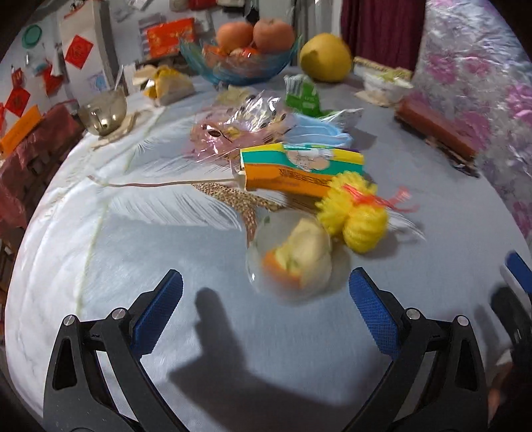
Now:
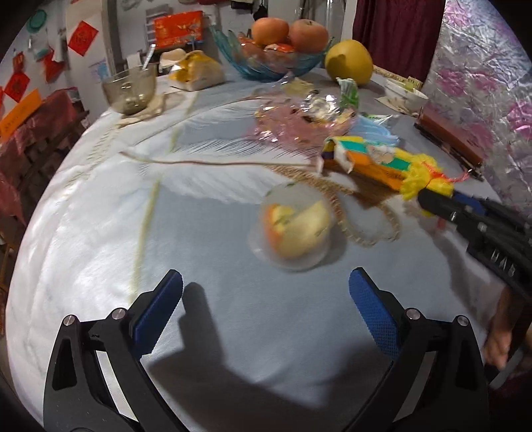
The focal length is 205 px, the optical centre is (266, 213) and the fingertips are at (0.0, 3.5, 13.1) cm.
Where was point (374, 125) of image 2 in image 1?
[321, 125]
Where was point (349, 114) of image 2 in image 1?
[280, 117]
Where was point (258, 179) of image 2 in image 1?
[182, 199]
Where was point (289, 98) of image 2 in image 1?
[230, 108]
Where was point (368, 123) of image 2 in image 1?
[312, 123]
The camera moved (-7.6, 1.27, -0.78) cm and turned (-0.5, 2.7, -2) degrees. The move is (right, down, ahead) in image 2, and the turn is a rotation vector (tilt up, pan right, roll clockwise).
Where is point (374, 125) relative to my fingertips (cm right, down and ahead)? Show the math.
In image 1: (321, 125)
Lens distortion: too large to triangulate
Estimated depth ≈ 19.1 cm
Right of the camera ≈ 12.1 cm
Down from the camera ≈ -9.8 cm
From the fingertips = (right, down, depth) − fingertips = (12.1, -9.8, 19.1) − (0.0, 3.5, 13.1) = (12.1, -13.3, 6.0) cm
Between the fingers? no
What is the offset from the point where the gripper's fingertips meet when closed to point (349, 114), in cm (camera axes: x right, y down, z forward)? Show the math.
In image 1: (280, 117)
Lens distortion: too large to triangulate
Estimated depth ≈ 18.0 cm
Right of the camera ≈ 8.6 cm
Down from the camera ≈ -10.1 cm
From the fingertips = (right, down, depth) − fingertips = (8.6, -10.1, 18.0) − (0.0, 3.5, 13.1) = (8.6, -13.6, 4.9) cm
Between the fingers? no
